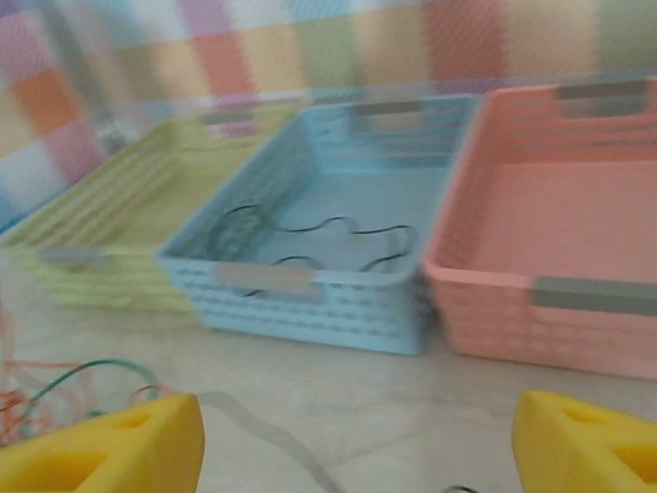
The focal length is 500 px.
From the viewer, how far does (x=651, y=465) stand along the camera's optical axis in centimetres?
7.1

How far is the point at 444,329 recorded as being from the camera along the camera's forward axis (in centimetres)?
36.7

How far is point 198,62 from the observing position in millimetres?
729

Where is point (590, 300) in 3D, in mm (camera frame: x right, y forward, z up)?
(136, 253, -28)

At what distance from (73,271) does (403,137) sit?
359 millimetres

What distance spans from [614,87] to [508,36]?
0.12 meters

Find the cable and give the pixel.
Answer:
[289, 442]

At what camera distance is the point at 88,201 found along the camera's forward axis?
1.879ft

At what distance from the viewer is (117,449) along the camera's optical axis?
73 millimetres

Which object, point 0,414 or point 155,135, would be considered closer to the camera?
point 0,414

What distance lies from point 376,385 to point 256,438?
0.09 m

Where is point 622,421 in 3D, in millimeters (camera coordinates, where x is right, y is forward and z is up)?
(45, 75, -27)

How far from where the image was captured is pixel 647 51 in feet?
1.50

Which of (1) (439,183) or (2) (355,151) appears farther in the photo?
(2) (355,151)

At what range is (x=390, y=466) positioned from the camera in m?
0.29

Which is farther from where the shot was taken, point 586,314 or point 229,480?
point 229,480

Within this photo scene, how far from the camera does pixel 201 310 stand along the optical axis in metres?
0.42

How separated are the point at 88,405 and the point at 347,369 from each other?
20.8 cm
